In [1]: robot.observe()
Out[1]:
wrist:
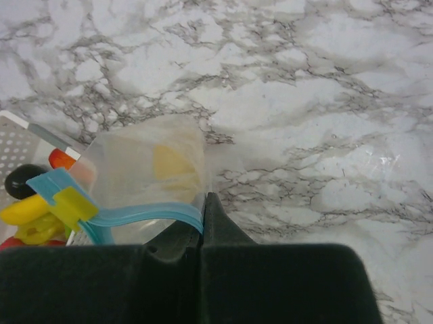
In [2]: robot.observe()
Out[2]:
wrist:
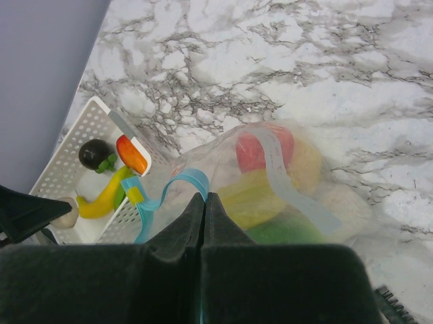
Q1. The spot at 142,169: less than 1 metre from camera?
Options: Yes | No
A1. Yes

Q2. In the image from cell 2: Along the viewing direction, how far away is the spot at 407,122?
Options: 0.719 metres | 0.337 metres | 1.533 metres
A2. 0.337 metres

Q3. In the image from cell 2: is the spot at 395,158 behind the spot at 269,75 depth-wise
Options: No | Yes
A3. No

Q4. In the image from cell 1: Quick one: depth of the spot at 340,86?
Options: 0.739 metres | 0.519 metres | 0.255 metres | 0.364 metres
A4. 0.364 metres

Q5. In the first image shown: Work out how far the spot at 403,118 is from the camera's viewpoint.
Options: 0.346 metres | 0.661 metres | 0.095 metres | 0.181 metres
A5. 0.346 metres

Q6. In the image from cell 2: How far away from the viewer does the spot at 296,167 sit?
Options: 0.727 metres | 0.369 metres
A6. 0.369 metres

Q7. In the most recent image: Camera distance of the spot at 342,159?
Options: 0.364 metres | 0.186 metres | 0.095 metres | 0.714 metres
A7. 0.364 metres

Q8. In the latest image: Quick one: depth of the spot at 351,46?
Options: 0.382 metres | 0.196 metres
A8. 0.382 metres

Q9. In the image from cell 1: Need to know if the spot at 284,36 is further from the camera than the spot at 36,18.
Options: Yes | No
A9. No

